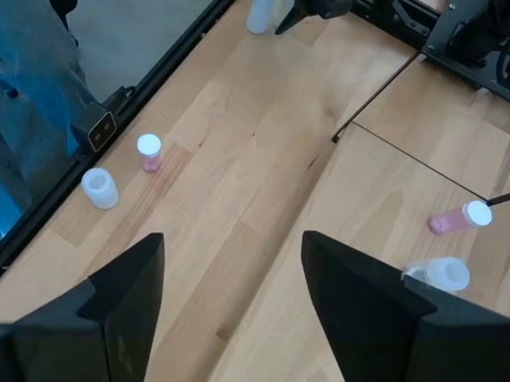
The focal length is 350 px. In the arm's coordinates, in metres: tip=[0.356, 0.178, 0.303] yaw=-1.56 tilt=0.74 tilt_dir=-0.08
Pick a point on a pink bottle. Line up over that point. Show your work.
Pink bottle: at (472, 216)
Where the gripper would land: (190, 305)
Offset right in the picture: about 0.286 m
Offset up in the picture: about 0.083 m
Picture right, in the arm's axes = (cos(yaw), sin(yaw)) = (cos(-1.56), sin(-1.56)) = (0.011, -1.000)
Picture up, in the arm's axes = (-sin(yaw), cos(yaw)) = (1.000, 0.011)
Move = offset right * picture right + offset up * picture up = 0.286 * (0.011, -1.000) + 0.083 * (1.000, 0.011) = (0.086, -0.285) m
Target = tip + move = (0.356, 0.178) + (0.086, -0.285) = (0.442, -0.107) m
Length of the move = sqrt(0.086^2 + (-0.285)^2) = 0.298 m
Lined up to begin with (within 0.02 m)? 0.298 >= 0.02, so no
